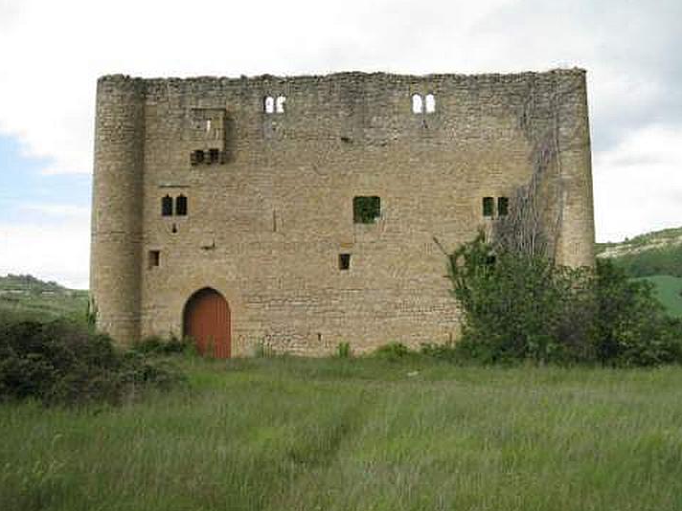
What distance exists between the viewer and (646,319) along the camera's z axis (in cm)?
1505

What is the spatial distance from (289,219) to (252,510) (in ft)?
43.6

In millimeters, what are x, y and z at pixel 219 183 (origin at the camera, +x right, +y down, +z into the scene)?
(-3176, -1896, 17963)

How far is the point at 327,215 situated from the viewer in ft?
58.0

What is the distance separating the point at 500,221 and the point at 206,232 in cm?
756

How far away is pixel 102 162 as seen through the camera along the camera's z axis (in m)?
17.8

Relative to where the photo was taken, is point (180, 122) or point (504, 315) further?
point (180, 122)

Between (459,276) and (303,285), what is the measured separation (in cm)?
395

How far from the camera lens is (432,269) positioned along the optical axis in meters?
17.4

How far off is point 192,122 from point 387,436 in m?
12.9

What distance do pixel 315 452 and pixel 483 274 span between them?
35.6 feet

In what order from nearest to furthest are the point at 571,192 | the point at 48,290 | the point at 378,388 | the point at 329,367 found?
the point at 378,388 → the point at 329,367 → the point at 571,192 → the point at 48,290

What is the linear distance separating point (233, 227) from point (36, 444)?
39.7 feet

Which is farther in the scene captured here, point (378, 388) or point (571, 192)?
point (571, 192)

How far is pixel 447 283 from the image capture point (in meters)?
17.3

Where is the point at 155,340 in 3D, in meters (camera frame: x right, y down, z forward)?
(-4.75, 2.17, 17.56)

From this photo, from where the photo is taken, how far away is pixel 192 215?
1796 cm

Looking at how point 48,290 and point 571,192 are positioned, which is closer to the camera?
point 571,192

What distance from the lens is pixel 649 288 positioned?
50.3 ft

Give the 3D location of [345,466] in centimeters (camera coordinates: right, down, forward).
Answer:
(4, 179, 584)

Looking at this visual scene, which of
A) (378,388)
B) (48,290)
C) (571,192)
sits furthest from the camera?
(48,290)

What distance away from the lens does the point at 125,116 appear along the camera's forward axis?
17886 mm

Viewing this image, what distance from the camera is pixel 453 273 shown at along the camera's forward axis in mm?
17174
